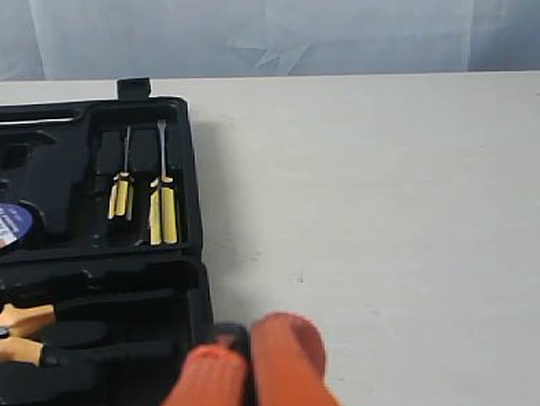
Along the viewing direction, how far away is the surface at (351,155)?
Its depth is about 562 mm.

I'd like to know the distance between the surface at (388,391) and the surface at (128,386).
Around 134 mm.

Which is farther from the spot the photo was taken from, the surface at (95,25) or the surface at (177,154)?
That's the surface at (95,25).

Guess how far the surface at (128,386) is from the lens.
About 348 mm.

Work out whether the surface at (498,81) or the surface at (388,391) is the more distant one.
Probably the surface at (498,81).

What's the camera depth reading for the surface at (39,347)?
The depth is 355 mm.

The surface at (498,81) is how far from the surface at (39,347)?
Estimated: 524 mm.

